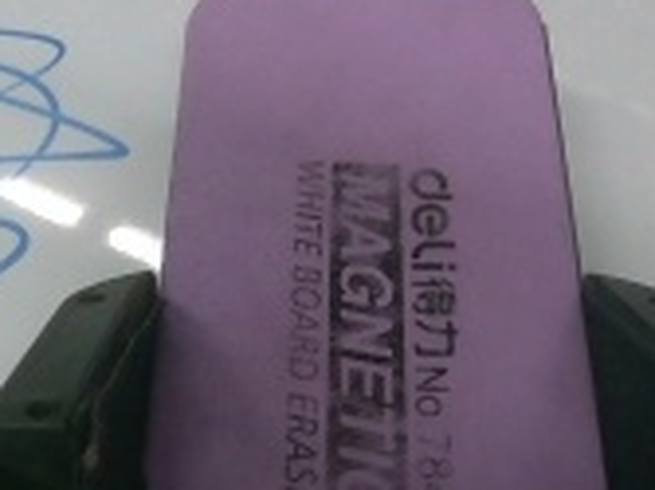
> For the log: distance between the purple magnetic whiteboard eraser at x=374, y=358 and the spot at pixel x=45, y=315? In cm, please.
approx. 6.6 centimeters
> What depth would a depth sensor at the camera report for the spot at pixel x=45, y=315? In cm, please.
approx. 13.1 centimeters
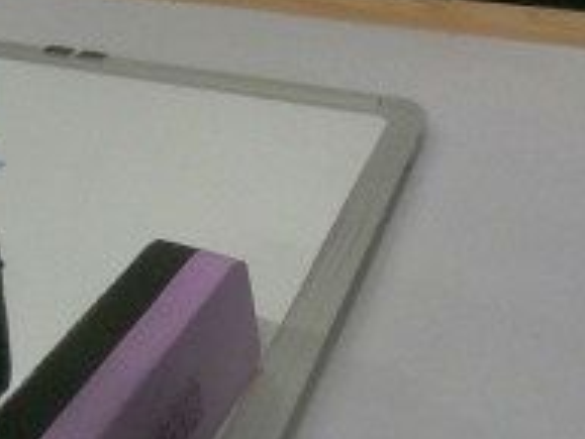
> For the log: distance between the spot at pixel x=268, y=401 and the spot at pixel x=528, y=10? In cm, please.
approx. 37.2 centimeters
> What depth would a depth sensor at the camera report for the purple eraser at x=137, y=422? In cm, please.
approx. 15.7 centimeters
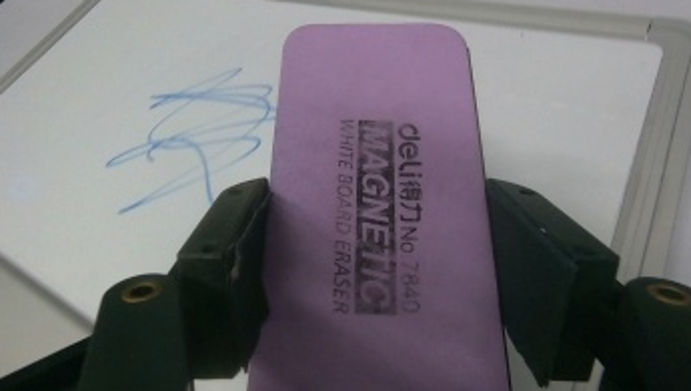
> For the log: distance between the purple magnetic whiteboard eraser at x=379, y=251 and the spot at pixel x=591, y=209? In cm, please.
approx. 13.1 centimeters
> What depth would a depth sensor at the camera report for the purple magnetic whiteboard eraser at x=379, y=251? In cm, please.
approx. 8.6 centimeters
